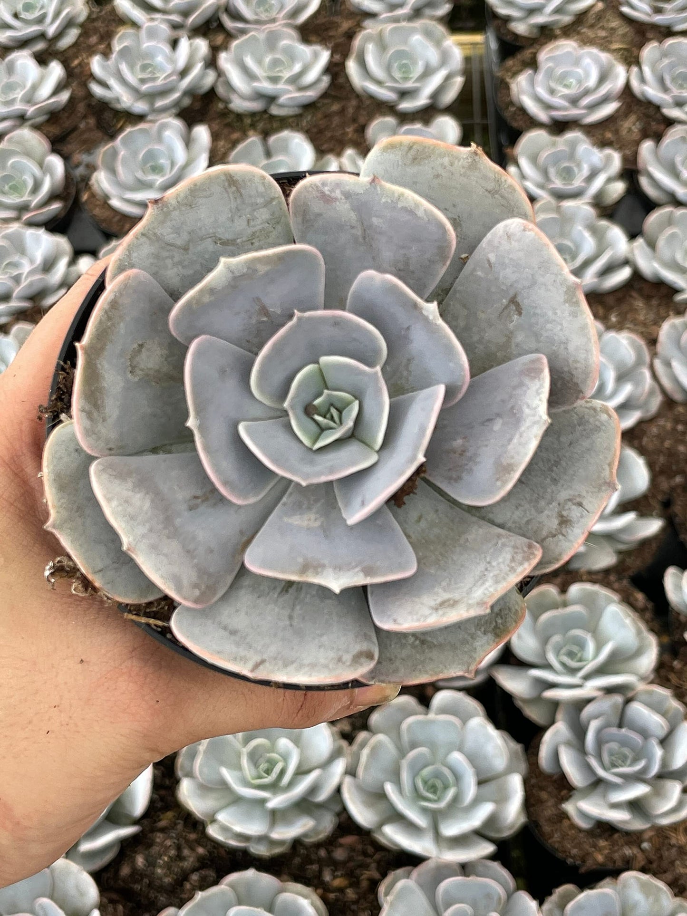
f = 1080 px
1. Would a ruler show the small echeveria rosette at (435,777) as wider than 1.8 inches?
Yep.
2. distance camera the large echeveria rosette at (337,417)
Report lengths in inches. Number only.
12.5
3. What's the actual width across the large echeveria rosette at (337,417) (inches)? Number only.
6.2
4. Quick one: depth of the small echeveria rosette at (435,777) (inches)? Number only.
18.2
